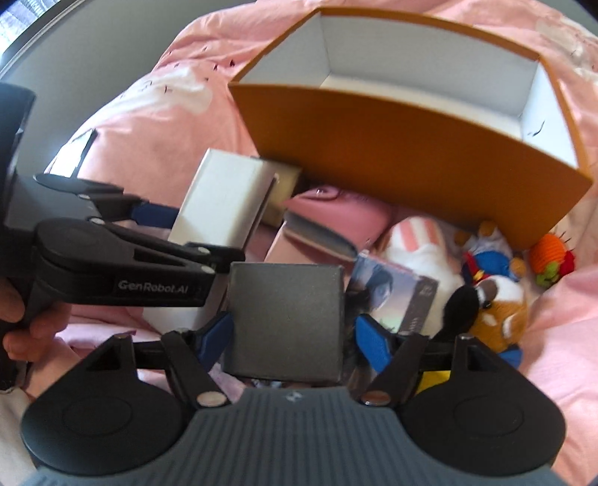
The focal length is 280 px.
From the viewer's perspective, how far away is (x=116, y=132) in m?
0.249

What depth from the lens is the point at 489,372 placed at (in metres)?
0.058

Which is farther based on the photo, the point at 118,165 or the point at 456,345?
the point at 118,165

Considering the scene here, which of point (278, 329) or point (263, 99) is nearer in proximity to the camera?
point (278, 329)

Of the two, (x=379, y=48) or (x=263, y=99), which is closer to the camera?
(x=263, y=99)

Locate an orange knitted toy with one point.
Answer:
(552, 258)

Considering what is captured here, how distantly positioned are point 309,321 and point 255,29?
566 mm

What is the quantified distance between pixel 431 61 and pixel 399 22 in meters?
0.067

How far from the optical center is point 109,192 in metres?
0.174

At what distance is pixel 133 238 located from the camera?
4.89 inches

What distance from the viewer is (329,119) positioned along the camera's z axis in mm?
195

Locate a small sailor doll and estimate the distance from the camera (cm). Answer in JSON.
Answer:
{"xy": [489, 258], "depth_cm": 19.1}

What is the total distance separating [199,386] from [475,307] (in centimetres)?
17.4

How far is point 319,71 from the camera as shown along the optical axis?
1.117 ft

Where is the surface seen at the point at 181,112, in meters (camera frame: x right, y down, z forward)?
(-0.146, -0.180, 0.309)

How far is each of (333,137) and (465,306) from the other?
16.2cm

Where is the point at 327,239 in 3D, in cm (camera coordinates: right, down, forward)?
(2.4, -0.9, 20.9)

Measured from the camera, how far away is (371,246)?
211 mm

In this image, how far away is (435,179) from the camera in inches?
7.75

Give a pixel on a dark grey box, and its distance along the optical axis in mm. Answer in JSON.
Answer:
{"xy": [286, 314], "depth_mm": 144}

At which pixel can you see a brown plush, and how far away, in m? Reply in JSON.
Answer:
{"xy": [497, 310], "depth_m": 0.156}
